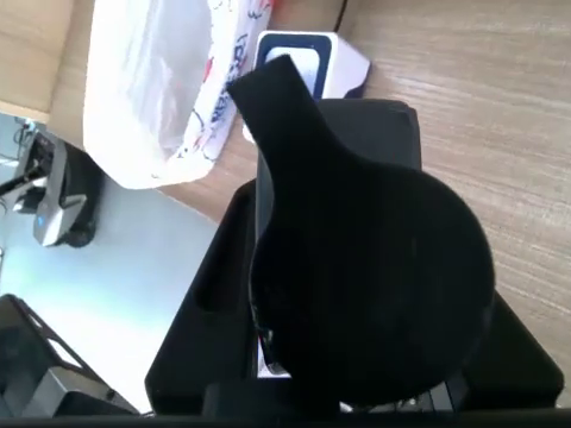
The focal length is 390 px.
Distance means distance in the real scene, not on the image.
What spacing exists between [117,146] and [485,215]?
16.42 inches

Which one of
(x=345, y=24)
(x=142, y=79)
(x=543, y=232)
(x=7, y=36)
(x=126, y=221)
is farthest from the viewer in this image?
(x=126, y=221)

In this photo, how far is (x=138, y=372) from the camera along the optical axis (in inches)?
69.97

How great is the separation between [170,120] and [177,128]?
16 mm

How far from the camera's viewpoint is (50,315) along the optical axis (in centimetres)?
230.4

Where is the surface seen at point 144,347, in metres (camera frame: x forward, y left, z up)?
(1.774, 0.639, -0.606)

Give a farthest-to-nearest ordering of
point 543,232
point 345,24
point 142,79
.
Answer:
1. point 142,79
2. point 345,24
3. point 543,232

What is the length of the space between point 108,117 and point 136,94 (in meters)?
0.051

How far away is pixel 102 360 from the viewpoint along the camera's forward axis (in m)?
1.950

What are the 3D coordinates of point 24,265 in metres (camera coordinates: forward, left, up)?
(2.602, 1.738, -0.344)

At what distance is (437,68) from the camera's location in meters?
0.337

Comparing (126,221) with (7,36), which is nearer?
(7,36)

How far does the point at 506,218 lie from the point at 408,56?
16.8cm

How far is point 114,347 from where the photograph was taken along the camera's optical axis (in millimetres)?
1906

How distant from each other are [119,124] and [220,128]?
136mm

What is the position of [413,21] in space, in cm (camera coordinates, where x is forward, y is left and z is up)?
(35.4, -11.7, 17.6)

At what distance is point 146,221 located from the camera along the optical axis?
6.098ft

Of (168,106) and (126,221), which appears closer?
(168,106)

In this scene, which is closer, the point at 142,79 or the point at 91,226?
the point at 142,79

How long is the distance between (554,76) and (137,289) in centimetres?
185.9

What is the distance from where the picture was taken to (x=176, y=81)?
54.3 centimetres

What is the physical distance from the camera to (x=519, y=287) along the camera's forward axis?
287 mm

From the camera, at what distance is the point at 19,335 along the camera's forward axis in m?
0.524
